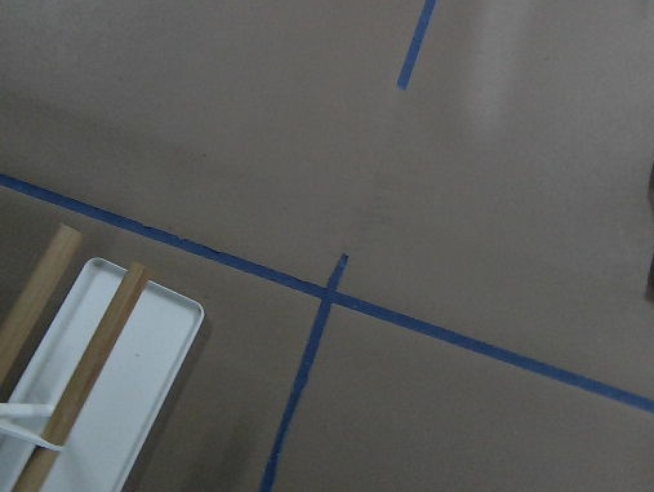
Prompt: Looking at this photo, what's the depth of the spot at pixel (635, 173) in centimeters? Leave out the unit.
Response: 53.1

Prompt: Seen from the camera, which is farther off, the spot at pixel (359, 348) or the spot at pixel (359, 9)?
Response: spot at pixel (359, 9)

Prompt: Any idea how far the spot at pixel (635, 173) is from the spot at pixel (359, 9) in centimeters? Leave out the unit.
Response: 29.1

Prompt: Estimate depth: the spot at pixel (18, 30). (in centimeters) Leave out the unit.
Response: 55.5

Prompt: Compute the depth of the spot at pixel (226, 184) in camera coordinates. (in centimeters) Leave out the unit.
Response: 51.8

Prompt: I'd like the distance from the camera to the spot at pixel (634, 171). (in centimeters) Leave out the unit.
Response: 53.1

